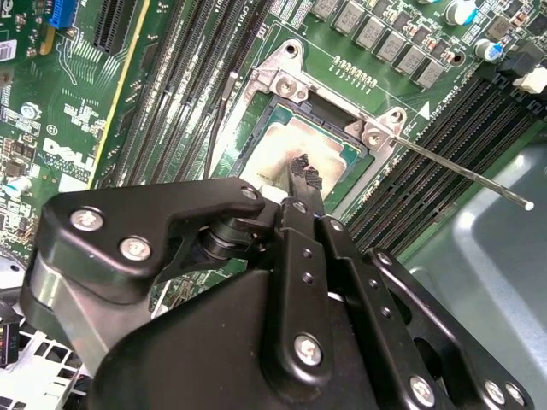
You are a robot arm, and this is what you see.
Operator: How far into the scene is the thin locking lever seen at (441, 161), counting from the camera?
Robot: 12.2 centimeters
Operator: How far into the scene is the spot at pixel (484, 166), counting from the camera?
Robot: 16.2 centimeters
Operator: How far into the scene is the spot at pixel (429, 240), counting from the camera?
Robot: 19.0 centimeters
